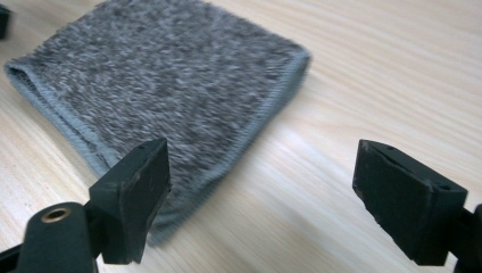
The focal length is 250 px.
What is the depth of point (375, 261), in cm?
11.6
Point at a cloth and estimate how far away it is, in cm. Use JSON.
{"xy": [165, 80], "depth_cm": 14.1}
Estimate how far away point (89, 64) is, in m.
0.146
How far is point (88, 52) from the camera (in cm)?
14.9
